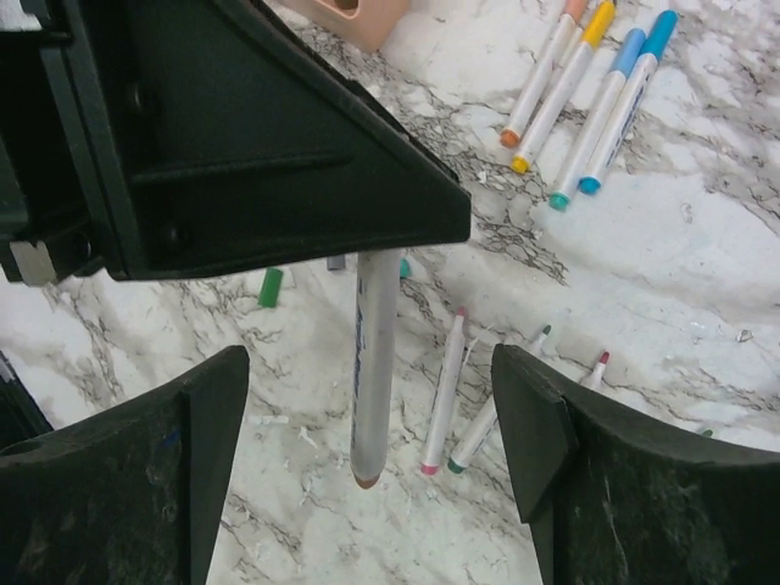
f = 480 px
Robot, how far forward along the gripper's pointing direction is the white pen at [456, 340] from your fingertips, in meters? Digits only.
0.096
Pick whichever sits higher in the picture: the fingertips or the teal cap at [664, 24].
the teal cap at [664, 24]
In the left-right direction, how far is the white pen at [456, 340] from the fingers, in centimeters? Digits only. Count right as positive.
+5.1
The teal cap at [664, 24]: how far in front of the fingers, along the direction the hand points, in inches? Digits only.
9.3
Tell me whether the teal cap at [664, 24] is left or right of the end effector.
right
